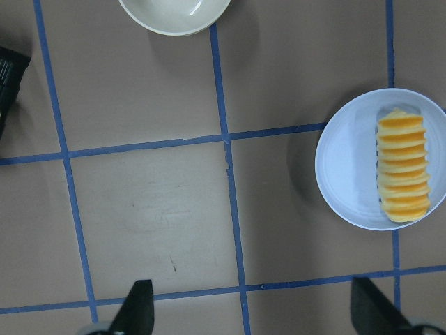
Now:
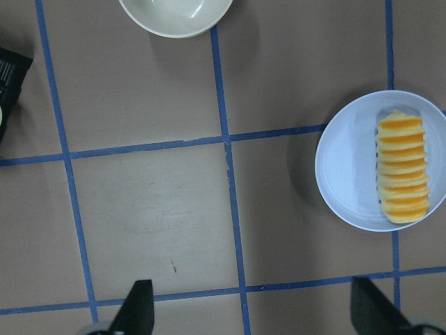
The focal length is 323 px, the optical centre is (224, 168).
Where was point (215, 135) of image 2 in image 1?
[215, 134]
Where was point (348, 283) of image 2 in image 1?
[348, 282]
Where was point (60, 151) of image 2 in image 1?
[59, 150]
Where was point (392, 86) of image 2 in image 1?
[393, 84]
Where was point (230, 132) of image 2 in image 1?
[229, 131]
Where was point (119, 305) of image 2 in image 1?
[119, 304]
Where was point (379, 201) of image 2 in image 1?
[379, 200]
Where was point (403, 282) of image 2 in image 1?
[404, 281]
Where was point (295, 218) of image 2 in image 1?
[295, 217]
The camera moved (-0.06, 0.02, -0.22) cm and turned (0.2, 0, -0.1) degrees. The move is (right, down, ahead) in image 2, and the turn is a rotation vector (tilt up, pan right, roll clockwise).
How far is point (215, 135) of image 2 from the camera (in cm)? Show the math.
Match in image 1: (215, 134)
Lens distortion: small
With the camera's turn undone = (215, 134) rotated by (-0.2, 0, 0.1) degrees = (215, 135)
Shift in x = 215 - 215 = 0 px, too small to triangulate
Depth by eye: about 47.5 cm
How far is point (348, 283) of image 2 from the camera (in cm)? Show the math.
Match in image 1: (348, 282)
Lens distortion: small
With the camera's turn undone = (348, 282) rotated by (-0.2, 0, 0.1) degrees = (348, 283)
Shift in x = 348 - 348 = 0 px, too small to triangulate
Depth by eye: about 50.8 cm
